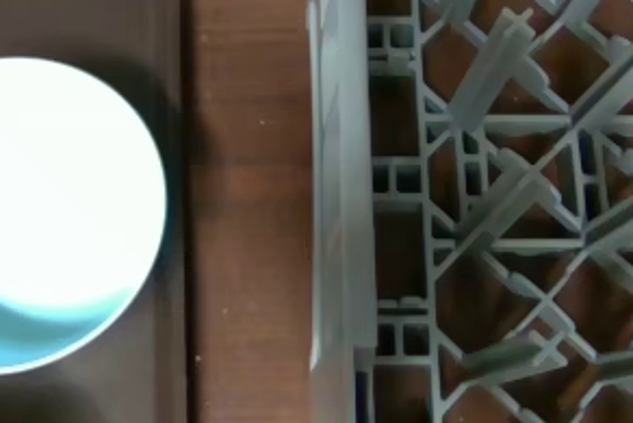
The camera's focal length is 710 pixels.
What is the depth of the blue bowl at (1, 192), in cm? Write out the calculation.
Real span ≈ 11.6 cm
Edge pixels: (1, 59), (1, 372)
Apparent span = 372 - 59 = 313 px
Distance = focal length * real span / apparent span = 710 * 11.6 / 313 = 26.3 cm
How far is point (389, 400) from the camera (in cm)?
27.4
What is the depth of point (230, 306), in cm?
29.3
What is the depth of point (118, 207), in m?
0.296
